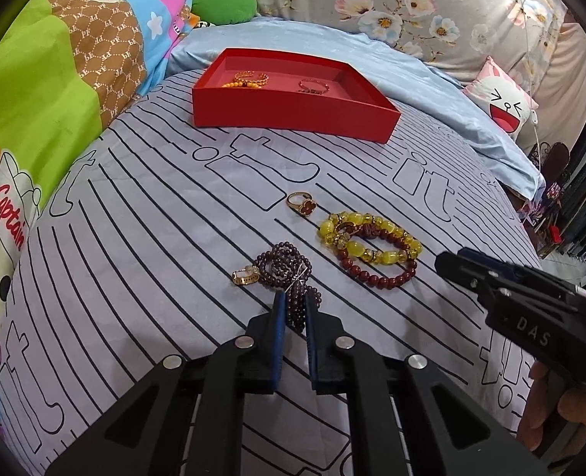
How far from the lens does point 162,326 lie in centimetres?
11.9

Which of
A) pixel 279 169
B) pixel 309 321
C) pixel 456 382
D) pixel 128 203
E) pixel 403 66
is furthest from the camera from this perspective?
pixel 403 66

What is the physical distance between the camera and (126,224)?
14.9 cm

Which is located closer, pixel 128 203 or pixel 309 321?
pixel 309 321

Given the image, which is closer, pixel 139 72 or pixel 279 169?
pixel 279 169

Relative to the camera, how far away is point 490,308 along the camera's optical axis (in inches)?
3.46

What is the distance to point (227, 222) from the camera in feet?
0.55

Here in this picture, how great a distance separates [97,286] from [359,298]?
0.18 meters

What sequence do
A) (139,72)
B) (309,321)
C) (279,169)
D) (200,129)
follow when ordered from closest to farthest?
1. (309,321)
2. (279,169)
3. (200,129)
4. (139,72)

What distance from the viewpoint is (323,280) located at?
0.16m

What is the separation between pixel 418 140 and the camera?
0.32m

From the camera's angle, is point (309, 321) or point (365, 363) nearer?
point (365, 363)

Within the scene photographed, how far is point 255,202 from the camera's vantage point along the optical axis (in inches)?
7.16

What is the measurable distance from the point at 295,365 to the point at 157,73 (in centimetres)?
51.3

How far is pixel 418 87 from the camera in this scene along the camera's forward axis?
1.528ft

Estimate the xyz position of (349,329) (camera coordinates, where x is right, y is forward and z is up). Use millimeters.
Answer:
(36, 140, -58)

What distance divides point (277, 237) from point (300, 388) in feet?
0.34

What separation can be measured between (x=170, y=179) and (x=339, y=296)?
6.53 inches

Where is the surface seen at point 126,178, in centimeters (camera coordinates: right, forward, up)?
(-15.2, 17.2, 5.4)

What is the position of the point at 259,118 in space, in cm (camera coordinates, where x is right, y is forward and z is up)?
(-3.7, 23.3, 13.0)

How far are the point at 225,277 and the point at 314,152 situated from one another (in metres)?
0.16

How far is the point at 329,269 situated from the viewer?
0.16m

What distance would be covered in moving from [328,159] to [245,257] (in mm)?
137
